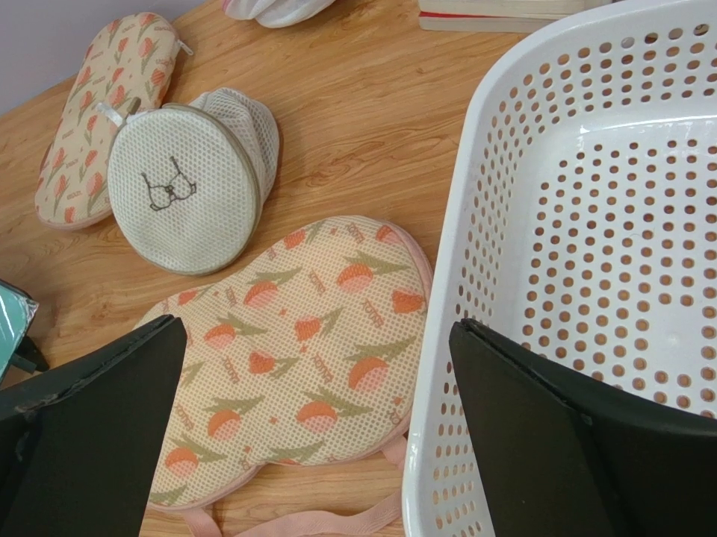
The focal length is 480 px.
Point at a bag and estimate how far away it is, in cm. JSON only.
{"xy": [194, 155], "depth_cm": 42.2}
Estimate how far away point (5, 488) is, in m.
0.067
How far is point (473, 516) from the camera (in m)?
0.279
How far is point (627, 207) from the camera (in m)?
0.318
